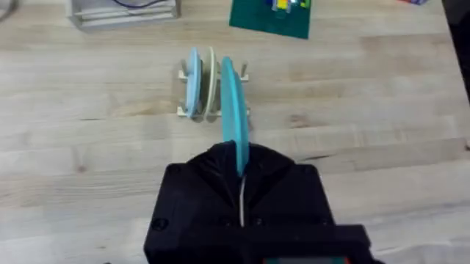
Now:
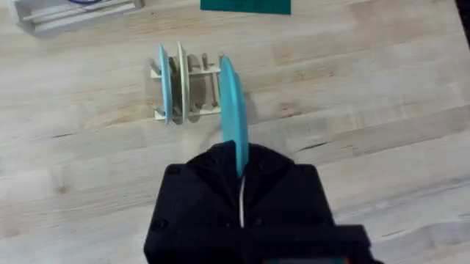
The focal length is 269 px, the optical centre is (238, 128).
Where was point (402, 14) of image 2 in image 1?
[406, 51]
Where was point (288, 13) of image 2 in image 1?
[306, 38]
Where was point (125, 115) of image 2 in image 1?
[150, 108]
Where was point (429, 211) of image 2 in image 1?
[422, 232]
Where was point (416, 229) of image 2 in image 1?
[410, 249]
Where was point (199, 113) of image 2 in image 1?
[217, 114]
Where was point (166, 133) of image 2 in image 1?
[184, 128]
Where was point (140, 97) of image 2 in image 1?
[165, 94]
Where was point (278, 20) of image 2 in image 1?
[296, 43]
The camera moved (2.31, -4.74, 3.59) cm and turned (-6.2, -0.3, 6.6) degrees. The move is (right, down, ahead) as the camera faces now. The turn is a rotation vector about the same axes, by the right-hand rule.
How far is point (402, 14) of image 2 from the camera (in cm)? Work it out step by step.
In image 1: (406, 51)
Lens distortion: small
Corrected for the turn = (406, 51) rotated by (6.2, 0.3, -6.6) degrees = (403, -2)
Parallax in y = -2 - 14 = -16 px
Pixels from centre = -2 - 128 = -130 px
Depth = (focal length * move down - pixels from centre * move ahead) / parallax = (269 * (-4.74) - (-130) * 3.59) / (-16) = (-1275.06 - (-466.7)) / (-16) = -808.36 / (-16) = 50.5 cm
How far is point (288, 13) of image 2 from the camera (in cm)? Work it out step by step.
In image 1: (306, 38)
Lens distortion: small
Corrected for the turn = (306, 38) rotated by (6.2, 0.3, -6.6) degrees = (298, -4)
Parallax in y = -4 - 13 = -17 px
Pixels from centre = -4 - 128 = -132 px
Depth = (focal length * move down - pixels from centre * move ahead) / parallax = (269 * (-4.74) - (-132) * 3.59) / (-17) = (-1275.06 - (-473.88)) / (-17) = -801.18 / (-17) = 47.1 cm
